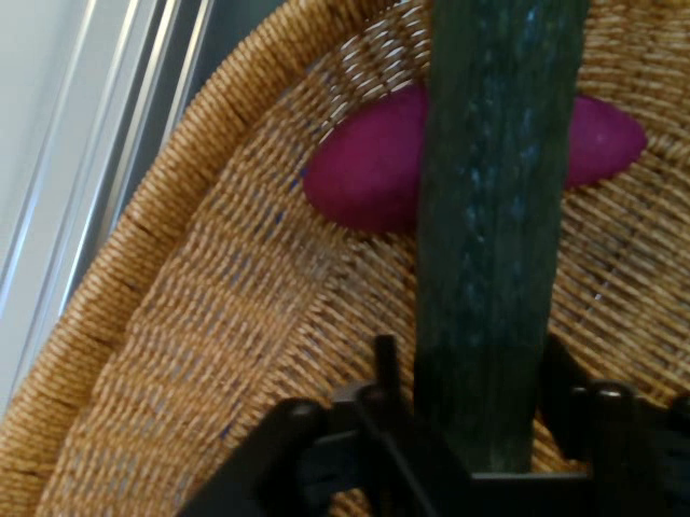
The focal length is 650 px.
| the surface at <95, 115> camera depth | 351 millimeters |
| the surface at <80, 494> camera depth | 237 millimeters |
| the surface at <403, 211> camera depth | 220 millimeters |
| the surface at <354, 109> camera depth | 232 millimeters |
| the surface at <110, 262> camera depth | 216 millimeters |
